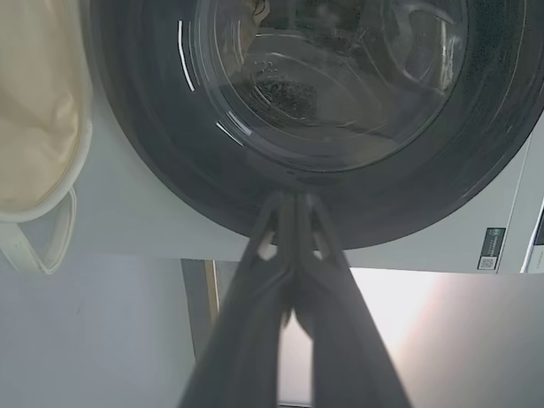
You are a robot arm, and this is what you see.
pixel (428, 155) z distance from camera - 18.9 in
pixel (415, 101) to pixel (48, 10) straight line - 16.5 in
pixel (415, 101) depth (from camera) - 18.9 in
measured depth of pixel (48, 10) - 18.5 in
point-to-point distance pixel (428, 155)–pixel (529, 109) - 4.5 in
